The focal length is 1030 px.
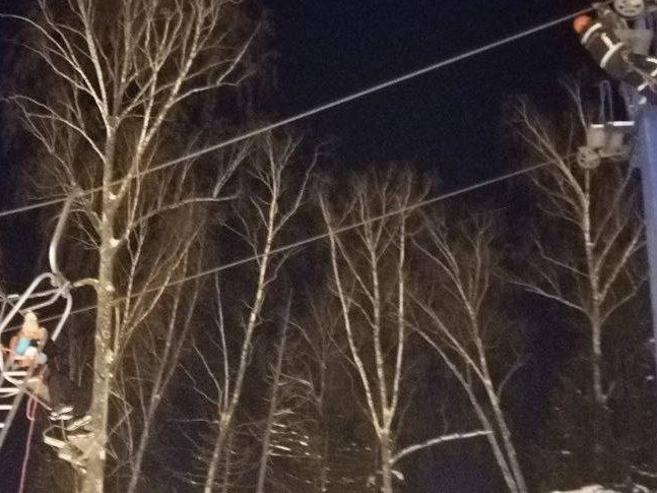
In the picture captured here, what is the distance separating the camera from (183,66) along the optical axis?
12.5 meters

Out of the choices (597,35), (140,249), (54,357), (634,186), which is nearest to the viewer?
(597,35)

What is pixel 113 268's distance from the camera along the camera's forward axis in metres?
11.4

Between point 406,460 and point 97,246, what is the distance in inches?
351

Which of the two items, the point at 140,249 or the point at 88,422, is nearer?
the point at 88,422

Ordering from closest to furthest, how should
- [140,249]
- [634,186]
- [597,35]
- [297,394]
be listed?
1. [597,35]
2. [140,249]
3. [634,186]
4. [297,394]

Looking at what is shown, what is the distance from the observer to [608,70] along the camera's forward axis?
6427 mm

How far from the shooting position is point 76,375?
16810mm

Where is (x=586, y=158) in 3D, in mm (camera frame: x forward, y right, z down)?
(7039, 1743, -596)

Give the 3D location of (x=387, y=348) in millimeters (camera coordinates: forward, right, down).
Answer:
(18054, 1027, 1775)

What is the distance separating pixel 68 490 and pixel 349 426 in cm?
591

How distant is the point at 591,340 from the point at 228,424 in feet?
18.5

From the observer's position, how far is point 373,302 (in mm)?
17377

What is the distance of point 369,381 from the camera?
18.2 metres

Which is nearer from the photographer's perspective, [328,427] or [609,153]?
[609,153]

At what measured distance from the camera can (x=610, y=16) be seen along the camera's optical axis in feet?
20.8

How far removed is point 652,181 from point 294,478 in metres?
14.0

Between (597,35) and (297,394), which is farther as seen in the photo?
(297,394)

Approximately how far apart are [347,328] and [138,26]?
6.48 m

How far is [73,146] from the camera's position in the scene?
40.6 feet

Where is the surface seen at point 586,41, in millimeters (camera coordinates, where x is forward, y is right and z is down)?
(6491, 1604, -1275)

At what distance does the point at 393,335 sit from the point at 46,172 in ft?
24.2

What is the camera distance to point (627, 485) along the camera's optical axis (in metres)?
14.4
